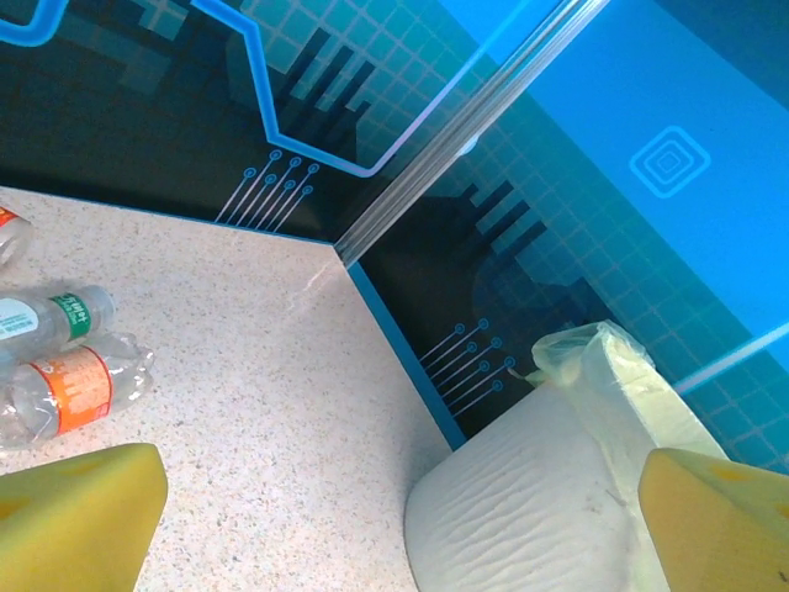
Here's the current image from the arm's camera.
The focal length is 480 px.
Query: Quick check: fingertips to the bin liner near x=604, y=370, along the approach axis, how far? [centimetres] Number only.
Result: 28.9
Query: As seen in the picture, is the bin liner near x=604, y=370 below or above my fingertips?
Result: above
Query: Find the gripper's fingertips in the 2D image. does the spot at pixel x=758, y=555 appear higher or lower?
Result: lower
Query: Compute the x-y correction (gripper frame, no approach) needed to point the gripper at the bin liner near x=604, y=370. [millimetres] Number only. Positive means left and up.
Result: -183, -184
